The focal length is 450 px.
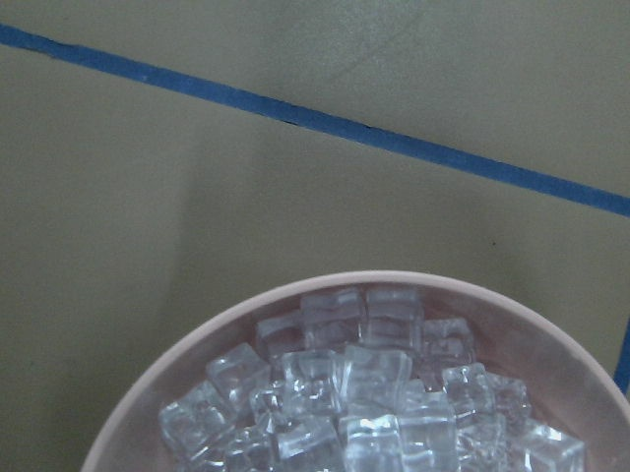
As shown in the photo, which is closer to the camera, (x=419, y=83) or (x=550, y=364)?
(x=550, y=364)

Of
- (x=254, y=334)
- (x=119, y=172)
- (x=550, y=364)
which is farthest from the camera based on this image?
(x=119, y=172)

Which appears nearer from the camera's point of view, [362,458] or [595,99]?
[362,458]

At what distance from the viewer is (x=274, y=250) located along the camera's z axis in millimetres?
241

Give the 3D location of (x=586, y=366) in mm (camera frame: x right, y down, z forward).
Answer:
(89, 44, 150)

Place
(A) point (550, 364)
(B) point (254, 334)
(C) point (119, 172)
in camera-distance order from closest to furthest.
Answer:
(A) point (550, 364) < (B) point (254, 334) < (C) point (119, 172)

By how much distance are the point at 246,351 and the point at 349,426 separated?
5.3cm

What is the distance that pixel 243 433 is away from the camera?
196mm

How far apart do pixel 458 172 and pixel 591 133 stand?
7.6 centimetres

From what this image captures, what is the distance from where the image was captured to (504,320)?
0.530 ft

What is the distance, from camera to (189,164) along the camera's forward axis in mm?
238

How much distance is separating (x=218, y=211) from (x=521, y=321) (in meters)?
0.154

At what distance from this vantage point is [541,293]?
0.248 metres

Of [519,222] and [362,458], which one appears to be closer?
[362,458]

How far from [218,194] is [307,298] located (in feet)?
0.283

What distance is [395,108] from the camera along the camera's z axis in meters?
0.242

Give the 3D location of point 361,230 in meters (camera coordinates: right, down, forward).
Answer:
(0.024, -0.002, 0.243)

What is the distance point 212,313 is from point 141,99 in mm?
118

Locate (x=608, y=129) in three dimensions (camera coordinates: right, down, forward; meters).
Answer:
(0.159, -0.057, 0.247)

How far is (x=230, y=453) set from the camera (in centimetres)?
19.5

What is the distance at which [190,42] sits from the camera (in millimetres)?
236

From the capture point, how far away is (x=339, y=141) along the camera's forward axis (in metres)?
0.241

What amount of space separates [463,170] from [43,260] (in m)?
0.226
